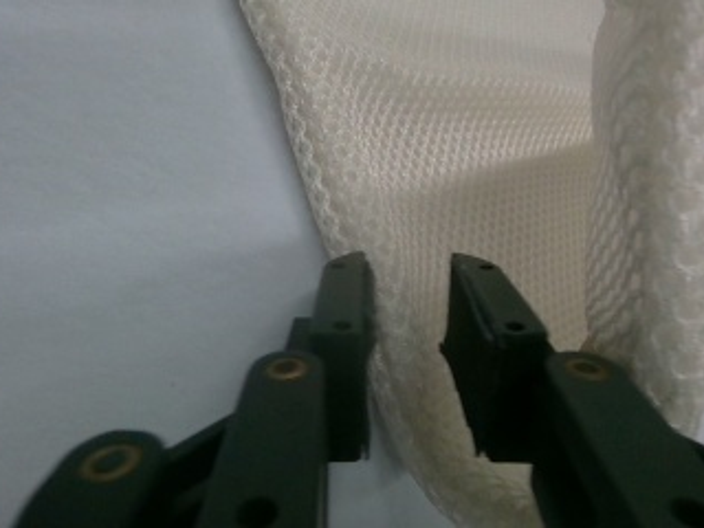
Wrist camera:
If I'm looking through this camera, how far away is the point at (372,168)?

11.8 centimetres.

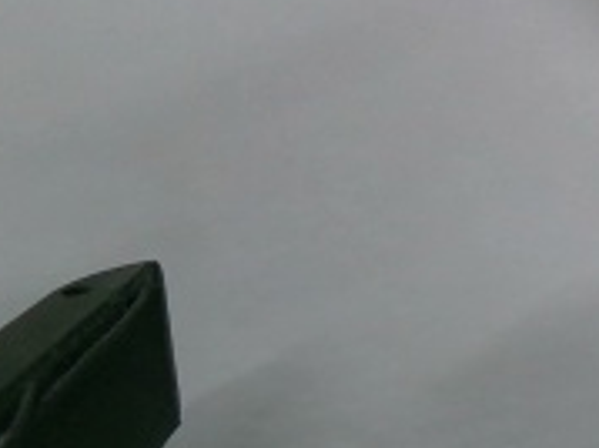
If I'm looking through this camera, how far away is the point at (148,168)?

15.4 centimetres.

